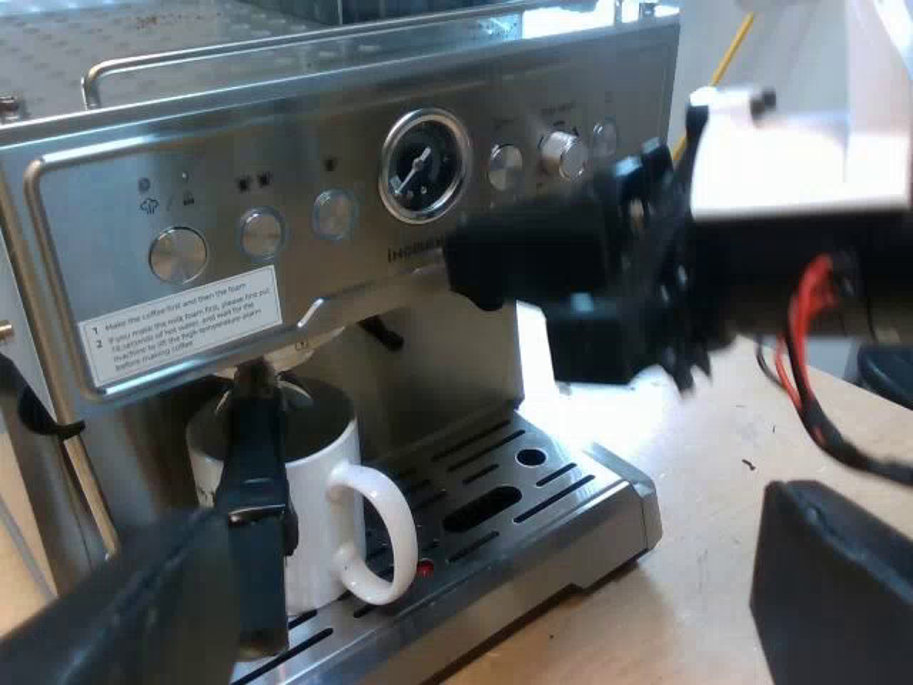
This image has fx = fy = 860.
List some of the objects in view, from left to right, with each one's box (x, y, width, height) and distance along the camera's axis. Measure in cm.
- silver espresso machine: [0, 0, 679, 685], 28.1 cm
- white mug: [187, 380, 231, 235], 40.1 cm
- black portafilter: [214, 360, 84, 299], 30.0 cm

